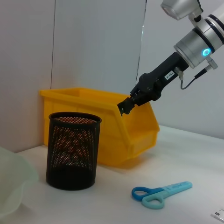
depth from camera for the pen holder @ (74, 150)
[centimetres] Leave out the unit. 42.0
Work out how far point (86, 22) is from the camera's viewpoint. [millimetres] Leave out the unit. 673
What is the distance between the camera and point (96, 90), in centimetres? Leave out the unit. 66.8
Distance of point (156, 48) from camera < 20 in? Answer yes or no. no
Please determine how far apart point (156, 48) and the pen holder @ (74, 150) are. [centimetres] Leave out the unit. 59.0
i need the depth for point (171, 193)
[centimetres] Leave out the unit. 44.4
